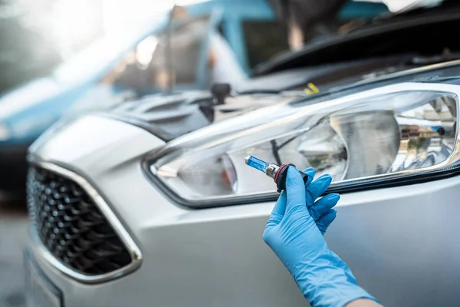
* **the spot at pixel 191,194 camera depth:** 113.5 centimetres.
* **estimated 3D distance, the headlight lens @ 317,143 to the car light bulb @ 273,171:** 13.1 centimetres.
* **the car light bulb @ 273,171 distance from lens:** 105.1 centimetres.
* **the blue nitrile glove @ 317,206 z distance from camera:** 103.9 centimetres.
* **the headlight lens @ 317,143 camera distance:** 114.9 centimetres.
